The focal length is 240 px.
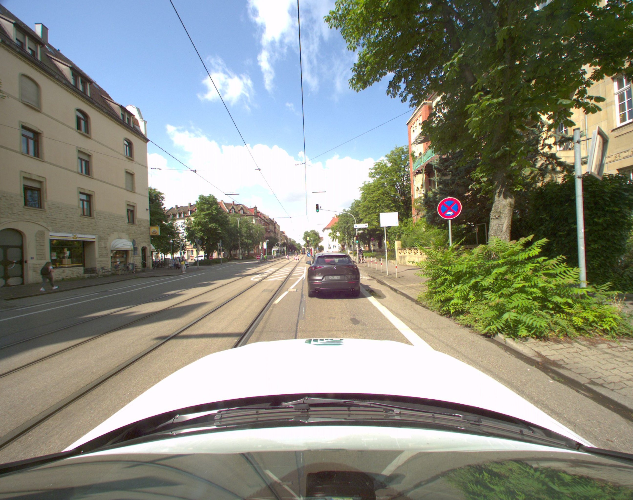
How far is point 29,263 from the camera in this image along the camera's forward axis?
1560cm

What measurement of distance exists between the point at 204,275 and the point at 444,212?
64.0ft

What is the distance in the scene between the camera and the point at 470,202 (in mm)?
9409

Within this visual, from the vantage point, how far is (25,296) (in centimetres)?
1160

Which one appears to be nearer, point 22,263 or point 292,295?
point 292,295

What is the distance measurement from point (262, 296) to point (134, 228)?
82.7 feet

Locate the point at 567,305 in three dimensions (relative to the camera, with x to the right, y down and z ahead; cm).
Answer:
(413, 93, 396)

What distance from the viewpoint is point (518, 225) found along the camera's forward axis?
11.8m

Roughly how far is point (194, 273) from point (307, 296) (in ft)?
66.4

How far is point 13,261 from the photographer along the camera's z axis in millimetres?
15135

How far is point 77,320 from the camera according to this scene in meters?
6.26

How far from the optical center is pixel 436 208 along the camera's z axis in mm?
6649

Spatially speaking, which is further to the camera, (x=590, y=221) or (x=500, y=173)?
(x=590, y=221)

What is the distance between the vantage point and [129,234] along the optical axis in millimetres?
24616

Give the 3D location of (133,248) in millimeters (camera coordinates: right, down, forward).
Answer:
(-18710, 38, 23679)

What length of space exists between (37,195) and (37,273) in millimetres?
6706

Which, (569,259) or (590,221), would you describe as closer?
(590,221)

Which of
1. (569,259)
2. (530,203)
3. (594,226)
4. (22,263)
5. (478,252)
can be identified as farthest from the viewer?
(22,263)

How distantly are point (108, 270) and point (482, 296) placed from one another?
28435 millimetres

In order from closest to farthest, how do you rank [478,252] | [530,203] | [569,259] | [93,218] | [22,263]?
1. [478,252]
2. [569,259]
3. [530,203]
4. [22,263]
5. [93,218]

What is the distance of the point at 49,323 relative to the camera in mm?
6212

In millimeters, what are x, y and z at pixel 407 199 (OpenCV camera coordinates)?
(12668, -7056, 34645)

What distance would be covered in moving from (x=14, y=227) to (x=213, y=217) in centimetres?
3010
